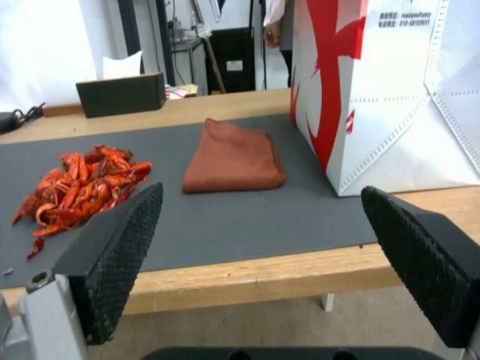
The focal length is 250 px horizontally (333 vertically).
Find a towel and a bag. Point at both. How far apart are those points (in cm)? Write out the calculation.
Towel: pixel (232, 160), depth ≈ 39.3 cm
Bag: pixel (380, 89), depth ≈ 27.7 cm
Gap across the image ≈ 18.0 cm
Depth gap = 39.3 − 27.7 = 11.6 cm
Total distance = √(gap across the image² + depth gap²) = √(18.0² + 11.6²) = 21.4 cm
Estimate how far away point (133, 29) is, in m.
0.886
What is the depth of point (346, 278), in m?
0.238
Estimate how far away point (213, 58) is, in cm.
256.6
